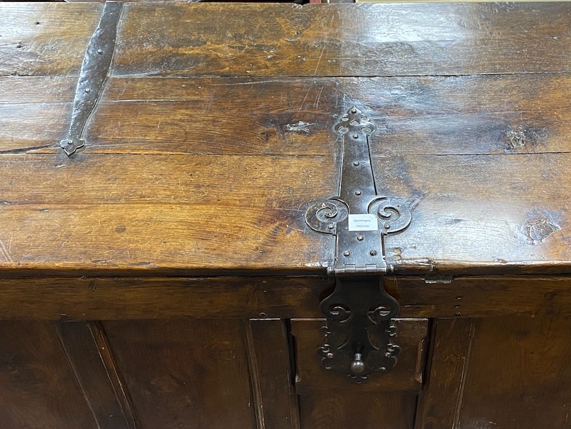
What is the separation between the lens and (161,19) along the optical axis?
1.41 m

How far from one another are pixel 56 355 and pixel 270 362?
0.34 meters

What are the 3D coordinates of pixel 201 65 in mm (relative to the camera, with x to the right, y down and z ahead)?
(-143, -256, 1314)

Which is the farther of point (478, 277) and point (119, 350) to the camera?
point (119, 350)

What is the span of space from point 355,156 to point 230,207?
21 centimetres

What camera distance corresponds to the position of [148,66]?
51.9 inches

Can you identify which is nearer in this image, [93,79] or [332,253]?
[332,253]

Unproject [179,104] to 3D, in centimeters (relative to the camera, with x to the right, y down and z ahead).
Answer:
(-17, -18, 124)

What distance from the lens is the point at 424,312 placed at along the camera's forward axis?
107 centimetres

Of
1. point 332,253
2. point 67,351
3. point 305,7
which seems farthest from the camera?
point 305,7

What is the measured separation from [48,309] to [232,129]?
383mm

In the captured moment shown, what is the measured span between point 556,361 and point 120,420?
0.74 m

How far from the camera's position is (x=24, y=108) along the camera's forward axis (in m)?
1.24

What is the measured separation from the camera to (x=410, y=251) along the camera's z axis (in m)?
1.00

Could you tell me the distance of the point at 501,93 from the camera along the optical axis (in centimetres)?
122

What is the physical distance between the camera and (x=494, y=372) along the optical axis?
1188mm

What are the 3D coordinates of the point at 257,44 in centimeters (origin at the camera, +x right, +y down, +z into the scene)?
(-5, -30, 135)

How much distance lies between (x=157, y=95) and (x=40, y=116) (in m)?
0.19

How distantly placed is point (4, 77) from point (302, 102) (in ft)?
1.66

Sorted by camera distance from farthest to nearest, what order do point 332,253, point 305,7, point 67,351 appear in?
1. point 305,7
2. point 67,351
3. point 332,253

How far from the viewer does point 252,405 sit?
1273 millimetres

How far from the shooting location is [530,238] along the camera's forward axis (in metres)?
1.00

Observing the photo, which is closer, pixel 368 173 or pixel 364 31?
pixel 368 173
